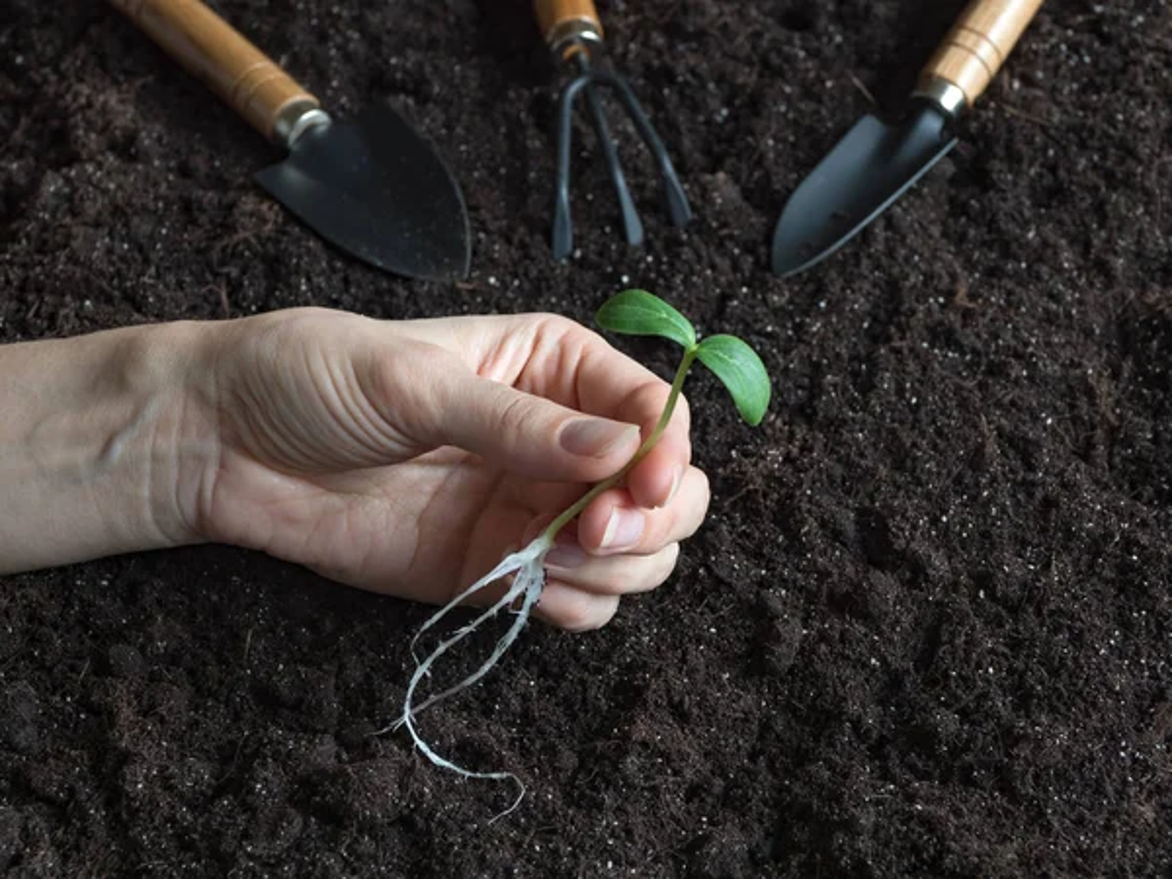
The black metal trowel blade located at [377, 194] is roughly 4.6 cm across.
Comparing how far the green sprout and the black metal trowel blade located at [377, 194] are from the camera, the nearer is the green sprout.
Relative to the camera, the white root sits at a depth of 55.9 cm.
